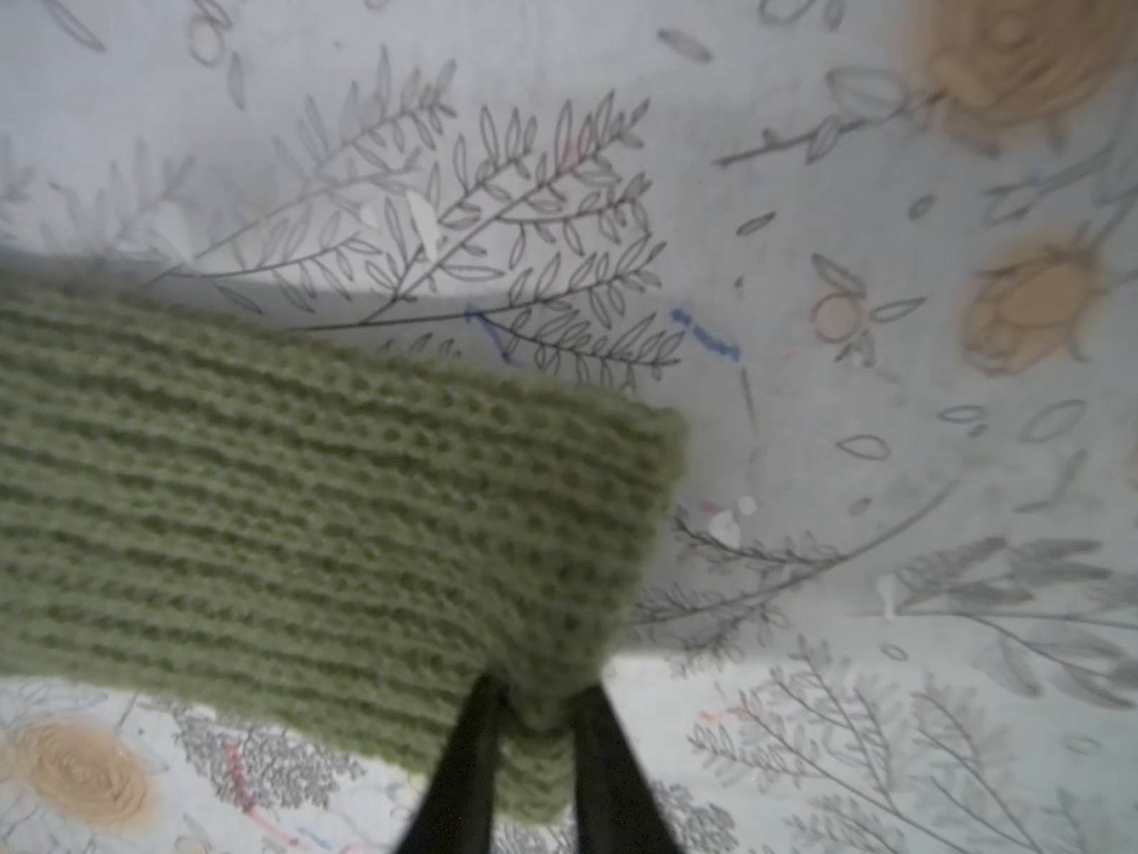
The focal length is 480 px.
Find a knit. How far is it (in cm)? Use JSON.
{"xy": [269, 526], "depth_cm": 9.2}
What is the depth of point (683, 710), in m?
0.108
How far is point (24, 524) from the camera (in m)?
0.096
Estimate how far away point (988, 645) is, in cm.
9.6
